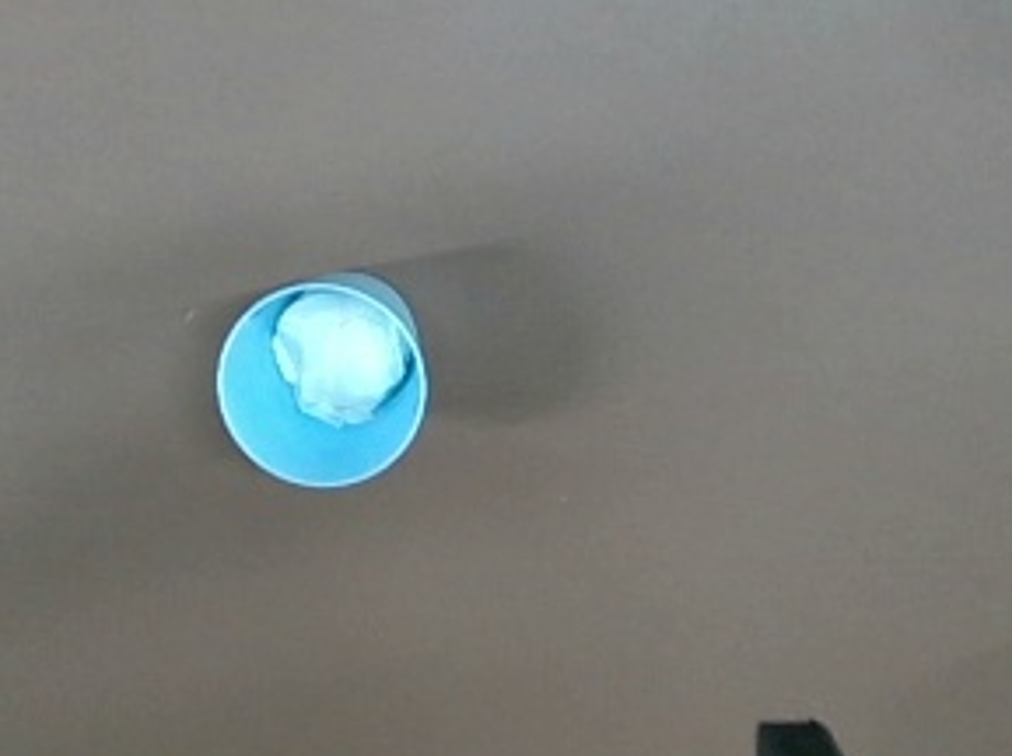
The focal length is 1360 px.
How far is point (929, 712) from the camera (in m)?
0.586
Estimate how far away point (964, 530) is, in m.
0.571
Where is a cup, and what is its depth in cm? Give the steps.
Location: (292, 446)
Opposite edges: (221, 409), (421, 359)
Size in the image = √((421 − 221)² + (409 − 359)²) = 206 px
Physical size ≈ 8.3 cm
Depth = focal length × physical size ÷ size in the image = 1360 × 8.3 ÷ 206 = 54.8 cm
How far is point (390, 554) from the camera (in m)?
0.589
